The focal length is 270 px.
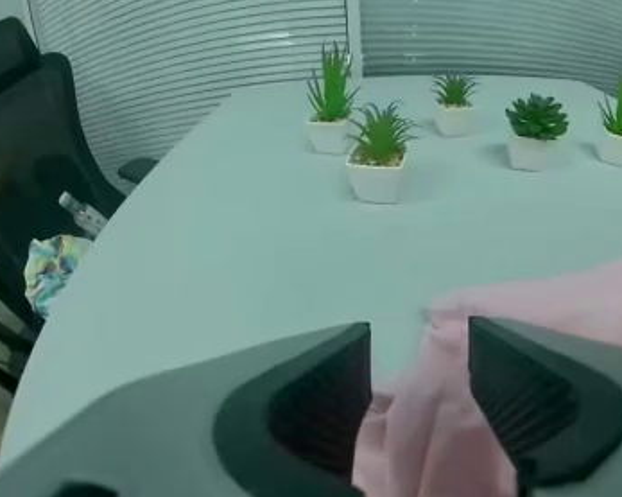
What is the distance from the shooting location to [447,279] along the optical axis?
181 millimetres

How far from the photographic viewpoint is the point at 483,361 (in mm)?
82

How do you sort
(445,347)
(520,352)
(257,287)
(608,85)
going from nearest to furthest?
(520,352), (445,347), (257,287), (608,85)

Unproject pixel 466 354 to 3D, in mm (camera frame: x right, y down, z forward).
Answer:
(85, 66, 139)

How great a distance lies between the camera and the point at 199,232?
28.7 centimetres

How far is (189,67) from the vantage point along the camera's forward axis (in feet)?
2.254

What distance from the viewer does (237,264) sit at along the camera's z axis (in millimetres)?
246

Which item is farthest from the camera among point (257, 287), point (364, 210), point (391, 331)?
point (364, 210)

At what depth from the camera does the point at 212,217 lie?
0.298m

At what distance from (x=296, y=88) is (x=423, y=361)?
0.643 meters

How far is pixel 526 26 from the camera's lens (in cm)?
42.2

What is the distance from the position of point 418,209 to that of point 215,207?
217 millimetres

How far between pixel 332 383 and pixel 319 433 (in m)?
0.016

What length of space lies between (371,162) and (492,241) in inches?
5.03

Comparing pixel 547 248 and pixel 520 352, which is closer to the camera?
pixel 520 352

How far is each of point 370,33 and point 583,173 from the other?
62.4cm

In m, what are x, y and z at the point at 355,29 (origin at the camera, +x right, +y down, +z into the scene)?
(0.074, -0.543, 0.543)

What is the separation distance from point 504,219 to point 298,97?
0.500 meters

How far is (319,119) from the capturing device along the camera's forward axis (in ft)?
1.023

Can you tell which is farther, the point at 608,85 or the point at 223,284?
the point at 608,85

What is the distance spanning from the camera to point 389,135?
0.727ft

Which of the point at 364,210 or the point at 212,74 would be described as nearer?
the point at 364,210

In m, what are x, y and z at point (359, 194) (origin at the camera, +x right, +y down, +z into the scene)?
(0.045, -0.051, 0.255)
